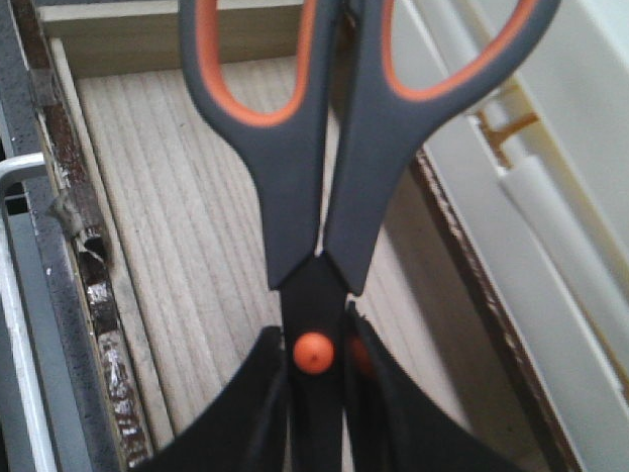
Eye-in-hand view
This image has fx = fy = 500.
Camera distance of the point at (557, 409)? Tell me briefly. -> Maybe 21.7 centimetres.
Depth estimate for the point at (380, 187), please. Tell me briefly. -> Roughly 9.3 centimetres.
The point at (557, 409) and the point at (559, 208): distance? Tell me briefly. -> 8.7 centimetres
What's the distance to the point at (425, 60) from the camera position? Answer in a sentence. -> Its depth is about 25.0 centimetres.
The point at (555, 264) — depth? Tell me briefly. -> Approximately 20.7 centimetres.
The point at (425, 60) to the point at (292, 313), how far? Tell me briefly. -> Around 18.8 centimetres, point to point.
